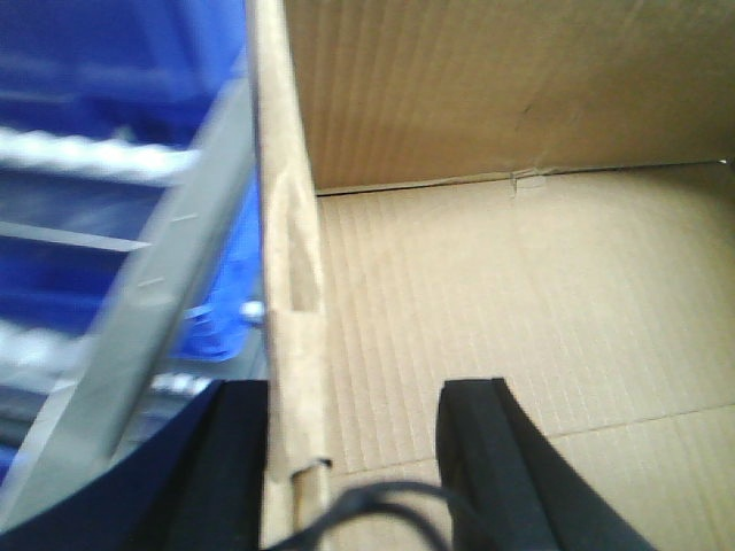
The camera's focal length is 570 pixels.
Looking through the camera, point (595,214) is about 0.346 metres away.
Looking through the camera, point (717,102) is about 0.304 metres away.
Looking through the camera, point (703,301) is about 0.324 metres away.
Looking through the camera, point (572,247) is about 0.339 metres away.
